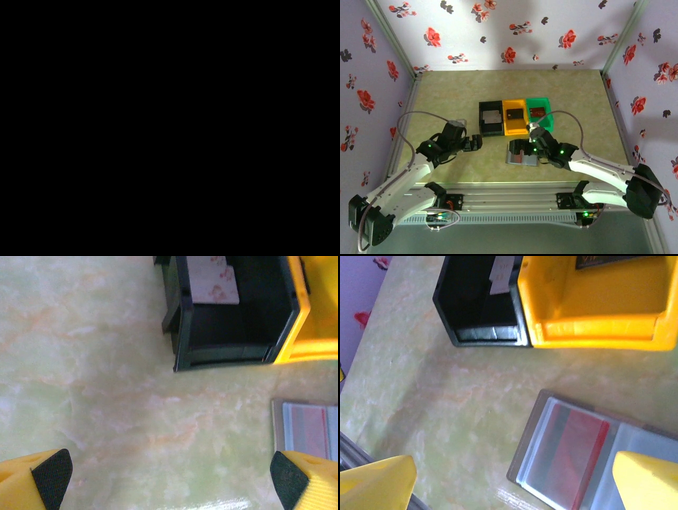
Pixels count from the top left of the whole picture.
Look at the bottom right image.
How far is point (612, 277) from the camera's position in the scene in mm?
213

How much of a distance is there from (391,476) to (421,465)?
0.254m

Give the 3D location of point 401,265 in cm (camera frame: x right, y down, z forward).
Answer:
(-26.7, -29.0, 50.0)

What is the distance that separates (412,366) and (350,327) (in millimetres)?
358

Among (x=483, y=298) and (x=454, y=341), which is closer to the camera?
(x=454, y=341)

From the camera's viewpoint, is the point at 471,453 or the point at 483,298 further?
the point at 483,298

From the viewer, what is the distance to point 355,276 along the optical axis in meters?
0.559

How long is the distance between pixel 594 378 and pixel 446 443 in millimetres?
210

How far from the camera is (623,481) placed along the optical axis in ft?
0.282

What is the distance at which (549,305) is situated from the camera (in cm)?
21.4

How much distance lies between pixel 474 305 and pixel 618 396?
21.9 centimetres

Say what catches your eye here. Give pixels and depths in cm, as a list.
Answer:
- black bin (482, 314): 30.1 cm
- reddish-brown card (574, 449): 18.9 cm
- table (446, 404): 30.3 cm
- orange bin (593, 325): 17.3 cm
- card holder (566, 460): 19.1 cm

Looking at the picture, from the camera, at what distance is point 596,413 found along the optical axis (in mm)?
191

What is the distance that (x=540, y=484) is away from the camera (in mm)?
198

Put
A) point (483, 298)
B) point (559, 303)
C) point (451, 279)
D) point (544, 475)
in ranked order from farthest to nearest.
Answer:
point (483, 298), point (451, 279), point (559, 303), point (544, 475)

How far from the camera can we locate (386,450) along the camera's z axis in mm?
353

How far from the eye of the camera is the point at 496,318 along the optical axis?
0.285 meters

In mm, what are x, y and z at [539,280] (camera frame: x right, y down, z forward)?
(27, -96, 192)
